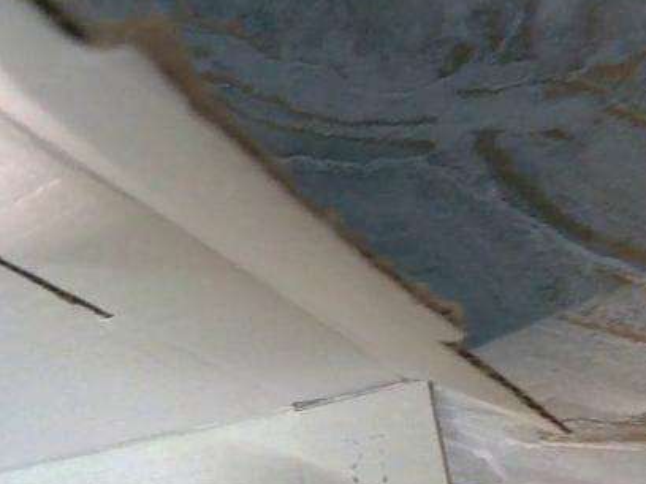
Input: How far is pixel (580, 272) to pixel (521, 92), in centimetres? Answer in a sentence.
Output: The distance of pixel (580, 272) from pixel (521, 92) is about 2.7 cm.
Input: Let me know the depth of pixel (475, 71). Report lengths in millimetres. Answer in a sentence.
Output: In camera coordinates, pixel (475, 71) has a depth of 85 mm.
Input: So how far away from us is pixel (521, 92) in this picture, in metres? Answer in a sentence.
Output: The distance from the camera to pixel (521, 92) is 0.083 m.
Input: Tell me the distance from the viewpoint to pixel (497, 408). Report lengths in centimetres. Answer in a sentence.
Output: Looking through the camera, pixel (497, 408) is about 10.3 cm away.
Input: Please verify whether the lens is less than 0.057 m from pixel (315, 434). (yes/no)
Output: no
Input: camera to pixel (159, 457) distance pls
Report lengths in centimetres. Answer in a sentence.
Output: Seen from the camera, pixel (159, 457) lies at a depth of 14.8 cm.
